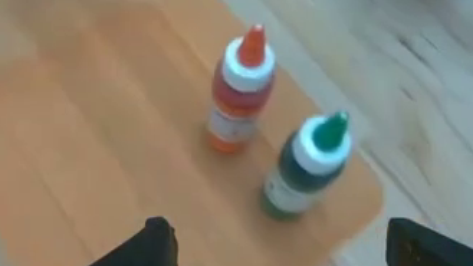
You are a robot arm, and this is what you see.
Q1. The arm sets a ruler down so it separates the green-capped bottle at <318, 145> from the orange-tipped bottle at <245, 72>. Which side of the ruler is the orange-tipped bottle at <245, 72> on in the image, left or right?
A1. left

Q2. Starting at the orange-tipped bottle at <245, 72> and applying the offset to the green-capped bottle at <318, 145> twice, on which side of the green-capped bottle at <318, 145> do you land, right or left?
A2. right

